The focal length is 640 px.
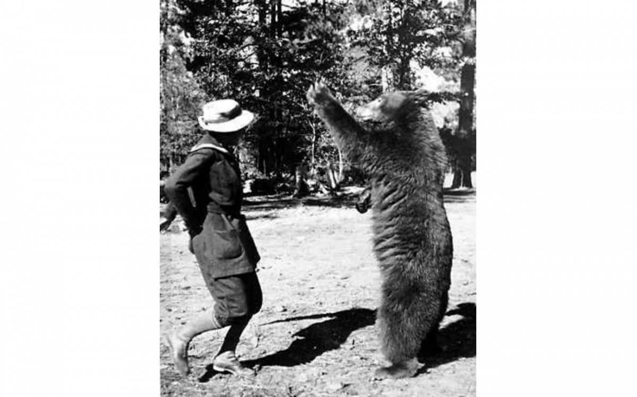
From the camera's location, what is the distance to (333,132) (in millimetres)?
4355

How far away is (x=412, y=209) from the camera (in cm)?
436

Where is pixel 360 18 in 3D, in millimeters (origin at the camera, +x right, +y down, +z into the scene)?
(302, -1306, 4641)

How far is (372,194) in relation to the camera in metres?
4.47

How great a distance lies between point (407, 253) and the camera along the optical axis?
4.32 meters

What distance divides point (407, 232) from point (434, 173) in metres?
0.45

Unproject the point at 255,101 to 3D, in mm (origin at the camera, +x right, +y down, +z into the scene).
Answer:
(-455, -700, 4629)

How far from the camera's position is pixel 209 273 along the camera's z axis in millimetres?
4340

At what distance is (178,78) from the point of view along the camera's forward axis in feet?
15.2

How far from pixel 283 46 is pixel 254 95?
449mm

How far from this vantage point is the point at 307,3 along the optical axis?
471 centimetres

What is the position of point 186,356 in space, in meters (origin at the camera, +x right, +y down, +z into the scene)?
(-0.90, 1.08, 4.37)

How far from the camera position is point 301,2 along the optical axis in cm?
471

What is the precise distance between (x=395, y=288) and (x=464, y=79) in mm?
1641

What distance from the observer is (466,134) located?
473 cm

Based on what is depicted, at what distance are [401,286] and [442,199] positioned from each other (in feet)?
2.20

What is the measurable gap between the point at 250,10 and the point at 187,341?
2432mm

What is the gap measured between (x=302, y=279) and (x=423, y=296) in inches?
36.3
